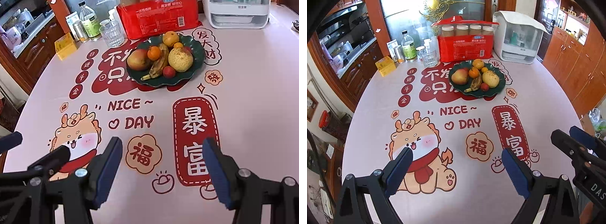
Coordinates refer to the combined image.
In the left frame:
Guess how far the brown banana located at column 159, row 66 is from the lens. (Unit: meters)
That's 0.443 m.
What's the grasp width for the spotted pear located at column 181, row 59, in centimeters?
It's about 6.5 cm across.
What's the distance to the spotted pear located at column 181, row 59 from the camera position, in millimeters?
Around 417 mm.
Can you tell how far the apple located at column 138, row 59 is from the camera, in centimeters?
The apple located at column 138, row 59 sits about 44.5 cm away.
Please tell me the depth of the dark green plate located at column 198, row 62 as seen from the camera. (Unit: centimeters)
44.5 cm from the camera.
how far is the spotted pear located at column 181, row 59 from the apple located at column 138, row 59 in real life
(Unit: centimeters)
About 11.6 cm apart.
